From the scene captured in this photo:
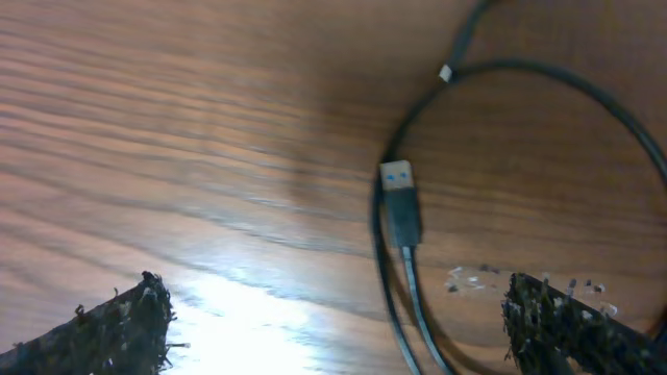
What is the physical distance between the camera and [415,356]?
6.50 inches

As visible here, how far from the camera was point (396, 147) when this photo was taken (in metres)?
0.16

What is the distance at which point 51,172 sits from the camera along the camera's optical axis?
16.7 centimetres

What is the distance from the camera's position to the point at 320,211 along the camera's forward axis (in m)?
0.16

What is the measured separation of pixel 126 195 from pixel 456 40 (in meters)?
0.18

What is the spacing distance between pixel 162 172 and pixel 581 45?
20.7cm

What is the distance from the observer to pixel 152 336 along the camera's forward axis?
0.286 ft

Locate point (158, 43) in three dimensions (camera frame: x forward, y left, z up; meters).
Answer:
(0.162, 0.083, 0.069)

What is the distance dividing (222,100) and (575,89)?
16.6 cm

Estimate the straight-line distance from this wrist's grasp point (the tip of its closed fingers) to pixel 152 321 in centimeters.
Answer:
4.7

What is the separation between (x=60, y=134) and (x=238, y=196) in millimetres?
94

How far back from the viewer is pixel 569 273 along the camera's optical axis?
0.16 m

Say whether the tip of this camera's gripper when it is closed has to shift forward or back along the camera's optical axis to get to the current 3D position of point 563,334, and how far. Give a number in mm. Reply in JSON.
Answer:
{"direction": "back", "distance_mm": 25}

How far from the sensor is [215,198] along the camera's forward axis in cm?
16.5

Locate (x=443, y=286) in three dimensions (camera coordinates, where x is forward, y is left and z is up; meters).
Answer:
(0.163, -0.055, -0.049)

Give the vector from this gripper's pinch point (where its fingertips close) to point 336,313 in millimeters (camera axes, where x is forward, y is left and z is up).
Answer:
(71, -3, -27)

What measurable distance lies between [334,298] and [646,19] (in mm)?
194

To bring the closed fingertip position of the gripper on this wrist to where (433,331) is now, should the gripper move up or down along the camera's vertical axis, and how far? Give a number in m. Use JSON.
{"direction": "down", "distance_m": 0.036}

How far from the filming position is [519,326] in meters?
0.08

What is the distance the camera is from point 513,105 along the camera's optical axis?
15.8 centimetres

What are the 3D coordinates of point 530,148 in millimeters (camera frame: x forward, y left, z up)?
(158, -95, 18)
